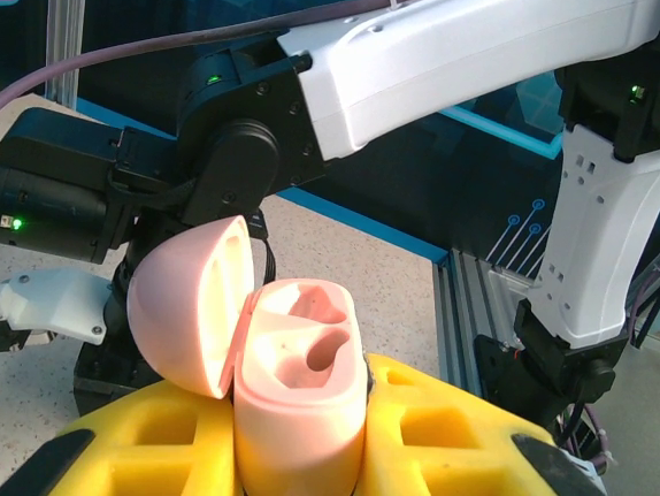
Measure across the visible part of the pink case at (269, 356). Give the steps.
Real size ≈ 4.6 cm
Opposite edges: (178, 236), (358, 472)
Size in pixels = √((358 − 178)² + (472 − 236)²) = 297 px
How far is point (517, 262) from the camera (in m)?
0.74
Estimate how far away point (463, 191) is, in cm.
71.4
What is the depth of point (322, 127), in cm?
20.9
